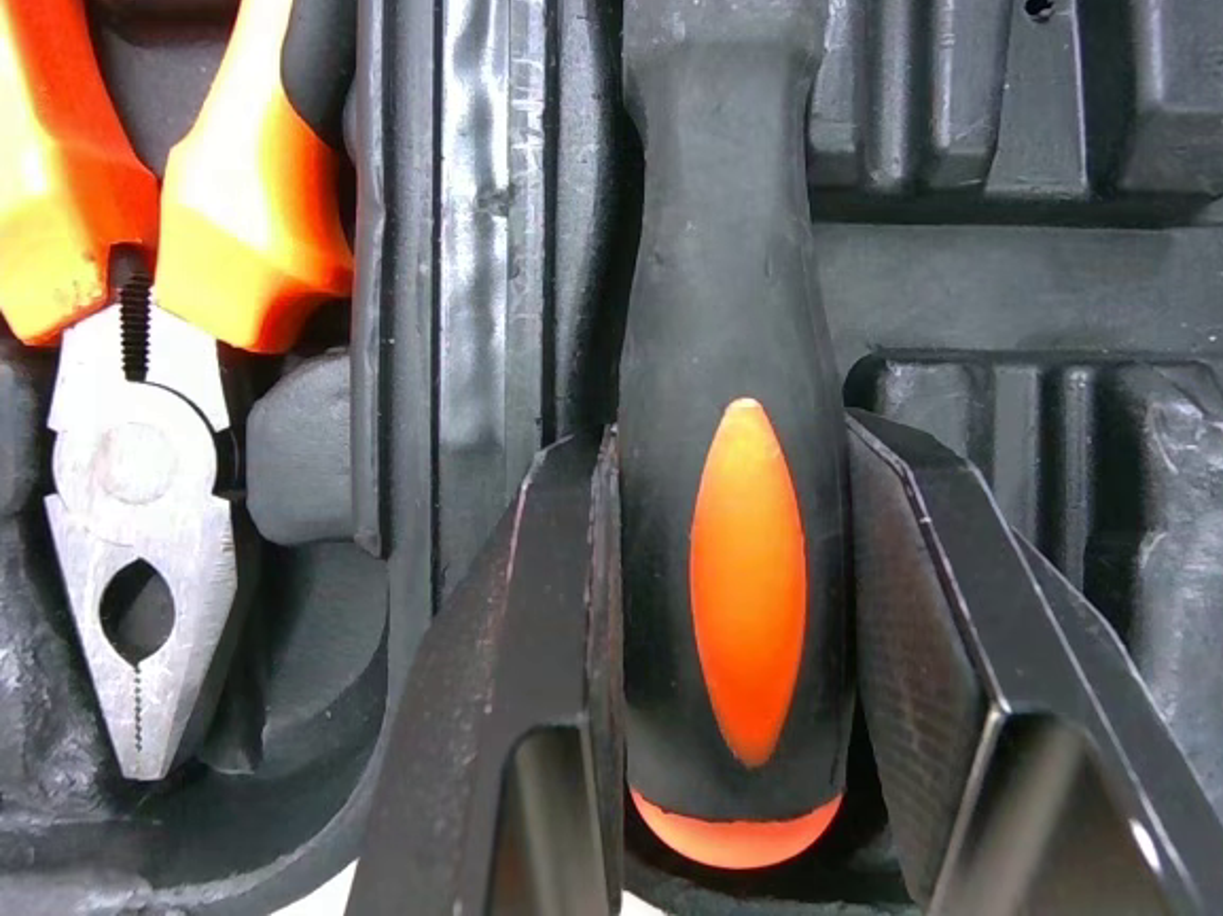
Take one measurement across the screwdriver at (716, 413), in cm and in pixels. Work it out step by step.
Actual size ≈ 2.2 cm
Opposite edges: (616, 417), (843, 410)
Size in pixels = √((843 - 616)² + (417 - 410)²) = 227 px
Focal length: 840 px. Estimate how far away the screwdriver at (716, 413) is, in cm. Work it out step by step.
Depth = focal length × actual size / size in pixels = 840 × 2.2 / 227 = 8.1 cm
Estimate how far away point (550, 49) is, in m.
0.10
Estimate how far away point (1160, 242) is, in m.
0.11
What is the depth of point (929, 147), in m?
0.10
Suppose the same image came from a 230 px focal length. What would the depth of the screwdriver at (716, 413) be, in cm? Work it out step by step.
Depth = focal length × actual size / size in pixels = 230 × 2.2 / 227 = 2.2 cm
